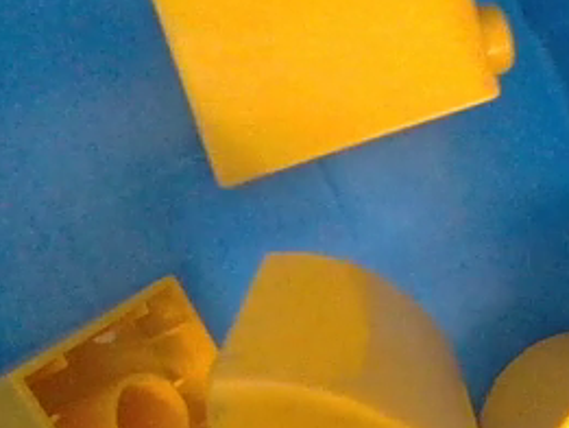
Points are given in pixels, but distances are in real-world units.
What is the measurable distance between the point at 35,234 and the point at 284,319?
8.9 cm

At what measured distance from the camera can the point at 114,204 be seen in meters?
0.139

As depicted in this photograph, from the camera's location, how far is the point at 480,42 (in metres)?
0.111

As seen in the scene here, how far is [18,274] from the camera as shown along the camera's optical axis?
0.456 ft

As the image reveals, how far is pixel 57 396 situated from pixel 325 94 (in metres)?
0.056

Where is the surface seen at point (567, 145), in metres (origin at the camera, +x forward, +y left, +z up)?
(0.141, -0.048, 0.012)

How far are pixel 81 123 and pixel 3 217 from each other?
0.062ft

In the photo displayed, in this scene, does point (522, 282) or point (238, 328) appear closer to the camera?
point (238, 328)

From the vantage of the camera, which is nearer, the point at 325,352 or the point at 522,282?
the point at 325,352

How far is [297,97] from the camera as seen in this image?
10.9 centimetres

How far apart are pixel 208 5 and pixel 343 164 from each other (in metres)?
0.041

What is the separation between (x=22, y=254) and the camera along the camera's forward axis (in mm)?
139

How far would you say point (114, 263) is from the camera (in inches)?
5.50

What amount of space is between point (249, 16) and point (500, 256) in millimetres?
61

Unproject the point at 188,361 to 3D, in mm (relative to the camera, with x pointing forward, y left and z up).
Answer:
(131, 14, -23)

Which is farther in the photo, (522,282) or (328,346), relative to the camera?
(522,282)

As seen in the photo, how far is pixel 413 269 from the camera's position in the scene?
0.465 ft

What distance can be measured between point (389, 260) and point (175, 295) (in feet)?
0.115

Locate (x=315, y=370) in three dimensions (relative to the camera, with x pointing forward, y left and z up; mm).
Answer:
(51, -2, -9)

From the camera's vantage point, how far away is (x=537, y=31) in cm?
13.9

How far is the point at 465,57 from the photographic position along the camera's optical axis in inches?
4.35
